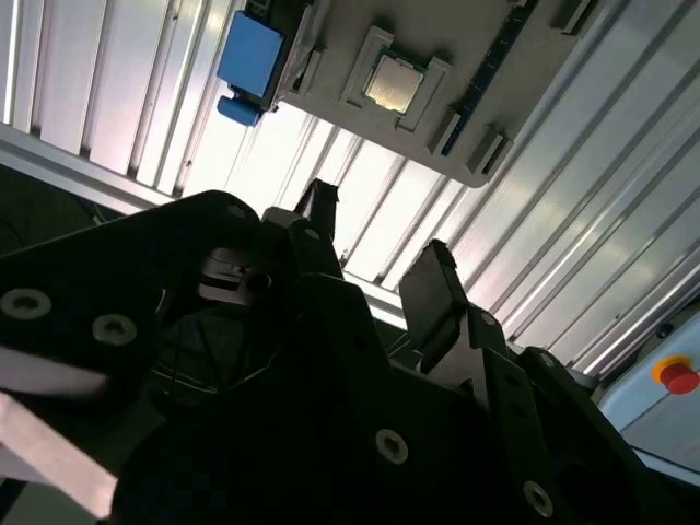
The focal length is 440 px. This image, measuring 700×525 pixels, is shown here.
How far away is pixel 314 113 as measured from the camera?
13.03 inches

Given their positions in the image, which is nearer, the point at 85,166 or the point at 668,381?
the point at 85,166

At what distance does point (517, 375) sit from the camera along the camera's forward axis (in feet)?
0.320

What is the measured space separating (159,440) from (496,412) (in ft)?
0.199

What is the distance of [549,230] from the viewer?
38.8 cm

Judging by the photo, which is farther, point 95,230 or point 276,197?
point 276,197

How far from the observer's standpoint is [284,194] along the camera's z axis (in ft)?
1.232

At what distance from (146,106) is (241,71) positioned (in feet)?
0.678

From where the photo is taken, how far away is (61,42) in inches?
12.48

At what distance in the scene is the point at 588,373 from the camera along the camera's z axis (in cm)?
47.7

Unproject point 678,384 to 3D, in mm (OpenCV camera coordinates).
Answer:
(308, 117, 399)

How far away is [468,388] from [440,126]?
266mm

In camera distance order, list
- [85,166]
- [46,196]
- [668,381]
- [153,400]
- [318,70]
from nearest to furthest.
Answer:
[153,400]
[318,70]
[85,166]
[668,381]
[46,196]

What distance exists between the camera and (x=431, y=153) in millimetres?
328

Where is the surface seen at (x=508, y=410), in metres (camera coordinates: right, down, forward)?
(0.032, 0.030, 0.085)

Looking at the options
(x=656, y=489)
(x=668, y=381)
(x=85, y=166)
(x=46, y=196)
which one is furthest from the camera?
(x=46, y=196)

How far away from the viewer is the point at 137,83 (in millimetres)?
331

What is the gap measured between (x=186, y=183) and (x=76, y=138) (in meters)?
0.094

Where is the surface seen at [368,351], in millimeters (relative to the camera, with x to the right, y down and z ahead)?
(4, 18, 83)

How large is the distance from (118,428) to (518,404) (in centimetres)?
7.4

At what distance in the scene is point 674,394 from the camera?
15.98 inches

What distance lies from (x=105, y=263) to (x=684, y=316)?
1.627ft

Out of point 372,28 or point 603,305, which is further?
point 603,305
